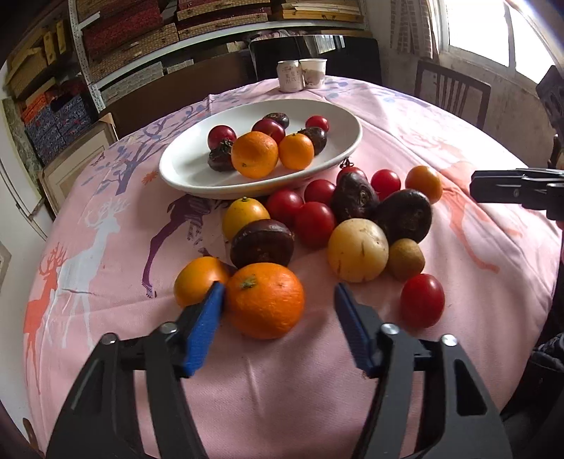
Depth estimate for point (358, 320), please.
approximately 80 mm

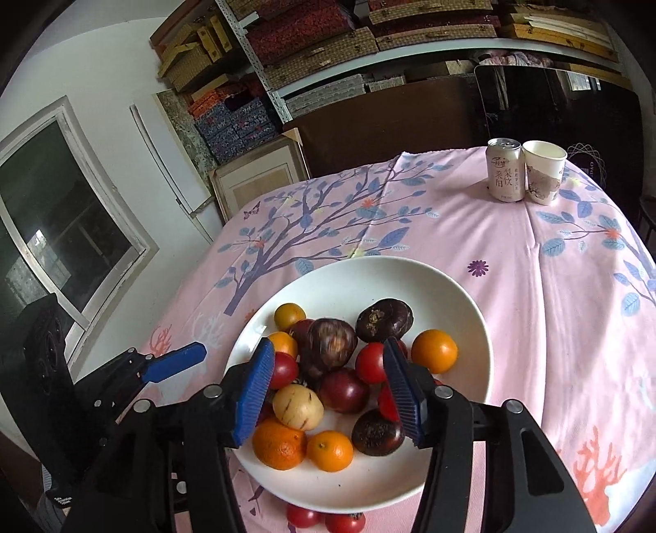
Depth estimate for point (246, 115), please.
approximately 1152 mm

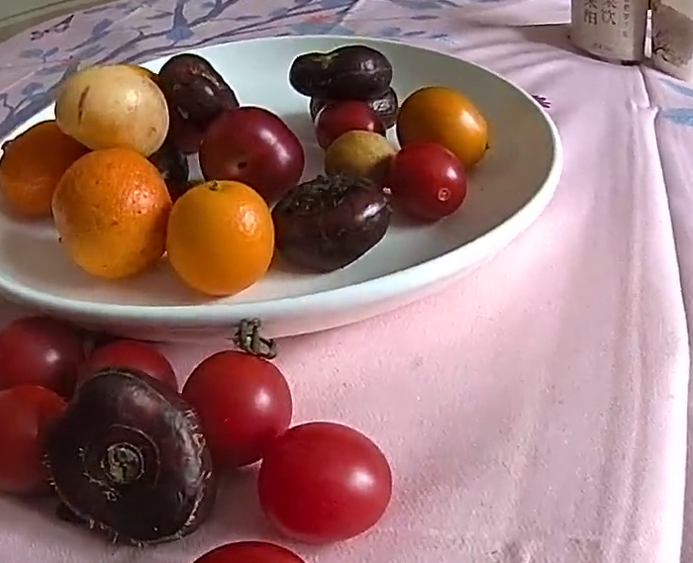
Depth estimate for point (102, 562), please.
approximately 133 mm

